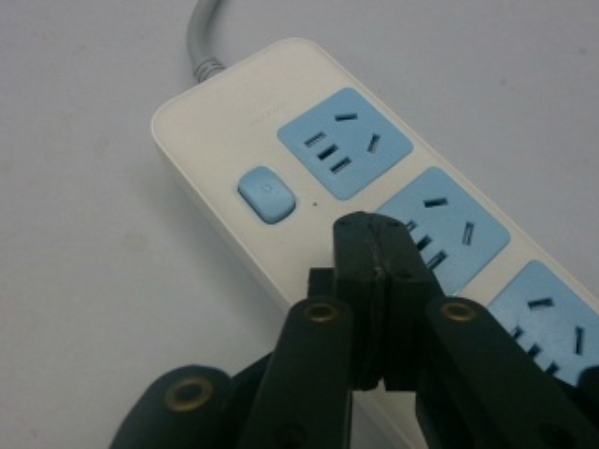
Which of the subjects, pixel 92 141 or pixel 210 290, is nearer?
pixel 210 290

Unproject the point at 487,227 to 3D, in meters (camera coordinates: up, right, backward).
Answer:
(-0.001, 0.058, -0.121)

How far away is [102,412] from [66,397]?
1.2cm

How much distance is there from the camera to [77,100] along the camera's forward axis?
177 mm

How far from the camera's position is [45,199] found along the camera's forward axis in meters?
0.158

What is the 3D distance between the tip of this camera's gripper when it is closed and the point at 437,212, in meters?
0.030

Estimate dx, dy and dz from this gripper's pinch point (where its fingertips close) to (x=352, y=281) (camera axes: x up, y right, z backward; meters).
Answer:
(-0.004, -0.008, 0.036)

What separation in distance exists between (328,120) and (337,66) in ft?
0.085

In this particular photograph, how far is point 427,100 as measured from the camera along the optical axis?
180mm

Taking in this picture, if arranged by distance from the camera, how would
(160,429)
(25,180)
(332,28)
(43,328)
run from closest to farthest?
(160,429) < (43,328) < (25,180) < (332,28)

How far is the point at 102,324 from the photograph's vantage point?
0.455ft

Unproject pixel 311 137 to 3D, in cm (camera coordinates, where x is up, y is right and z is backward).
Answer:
(2.9, 0.4, -13.4)

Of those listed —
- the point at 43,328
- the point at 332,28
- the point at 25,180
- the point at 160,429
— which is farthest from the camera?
the point at 332,28

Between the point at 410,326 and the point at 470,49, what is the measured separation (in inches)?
6.74

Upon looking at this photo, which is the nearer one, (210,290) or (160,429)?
(160,429)

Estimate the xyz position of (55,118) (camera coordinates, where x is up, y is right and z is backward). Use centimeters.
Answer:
(4.3, -9.9, -17.3)

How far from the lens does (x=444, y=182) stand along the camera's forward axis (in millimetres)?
127

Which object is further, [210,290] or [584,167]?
[584,167]

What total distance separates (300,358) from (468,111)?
15.7cm

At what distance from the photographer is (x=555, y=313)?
0.363ft

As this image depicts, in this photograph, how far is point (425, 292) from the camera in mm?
73

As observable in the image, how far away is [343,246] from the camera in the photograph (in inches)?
3.36

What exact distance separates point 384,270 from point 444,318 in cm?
1.5

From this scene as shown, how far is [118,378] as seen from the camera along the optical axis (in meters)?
0.132

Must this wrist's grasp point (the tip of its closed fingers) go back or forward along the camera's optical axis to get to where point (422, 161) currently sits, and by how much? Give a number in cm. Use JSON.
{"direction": "forward", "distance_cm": 2.0}

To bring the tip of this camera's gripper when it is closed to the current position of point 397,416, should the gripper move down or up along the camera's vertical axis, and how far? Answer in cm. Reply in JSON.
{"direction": "down", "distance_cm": 3.4}

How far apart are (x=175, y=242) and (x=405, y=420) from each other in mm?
101
